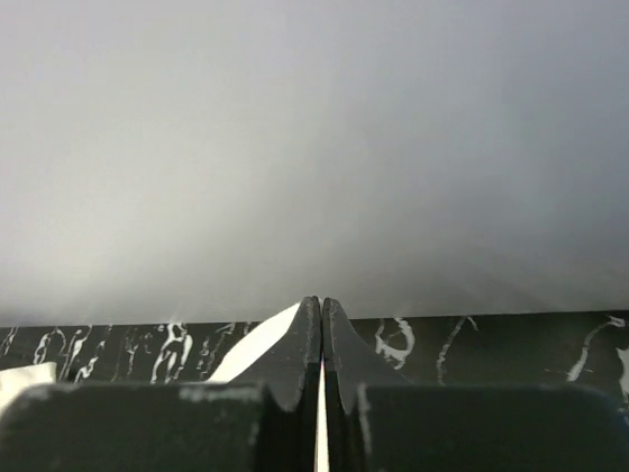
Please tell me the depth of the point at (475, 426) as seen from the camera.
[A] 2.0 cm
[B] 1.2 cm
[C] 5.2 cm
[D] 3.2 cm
[D] 3.2 cm
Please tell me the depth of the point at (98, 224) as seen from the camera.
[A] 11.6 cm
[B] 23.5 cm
[B] 23.5 cm
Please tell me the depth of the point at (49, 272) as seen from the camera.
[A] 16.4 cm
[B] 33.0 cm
[B] 33.0 cm
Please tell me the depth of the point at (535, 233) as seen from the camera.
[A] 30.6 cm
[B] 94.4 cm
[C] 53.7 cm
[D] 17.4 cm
[D] 17.4 cm
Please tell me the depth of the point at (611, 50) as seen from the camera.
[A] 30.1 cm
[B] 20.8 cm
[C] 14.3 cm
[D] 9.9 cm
[D] 9.9 cm
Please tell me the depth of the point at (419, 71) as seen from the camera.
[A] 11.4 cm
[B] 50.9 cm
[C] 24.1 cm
[A] 11.4 cm
